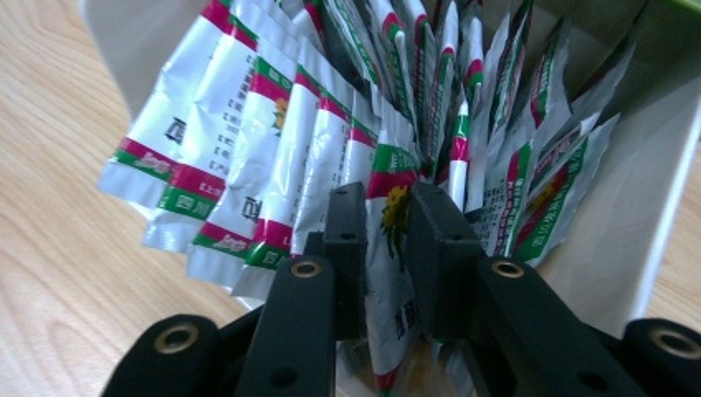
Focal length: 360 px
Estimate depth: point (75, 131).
~19.4 cm
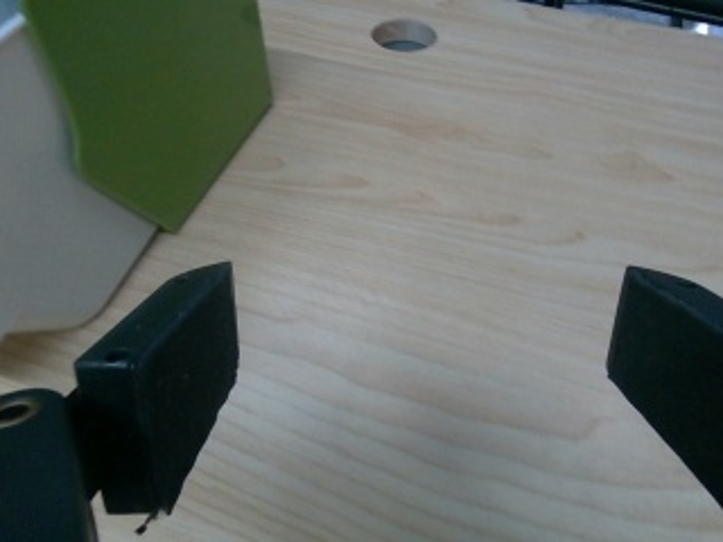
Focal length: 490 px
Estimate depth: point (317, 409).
~19.8 cm
